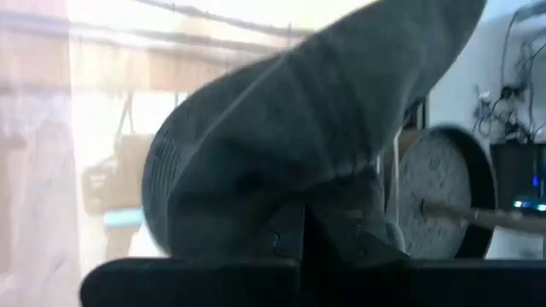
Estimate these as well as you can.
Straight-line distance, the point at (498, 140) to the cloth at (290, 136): 2.129 m.
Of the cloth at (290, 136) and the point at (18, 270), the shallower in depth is the cloth at (290, 136).
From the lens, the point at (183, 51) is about 0.205 m away.
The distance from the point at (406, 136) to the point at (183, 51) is 0.170 m.
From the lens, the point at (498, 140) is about 1.701 m away.
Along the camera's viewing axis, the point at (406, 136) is 0.186 m out.
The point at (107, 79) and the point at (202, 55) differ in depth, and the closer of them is the point at (107, 79).
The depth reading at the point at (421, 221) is 0.187 m.
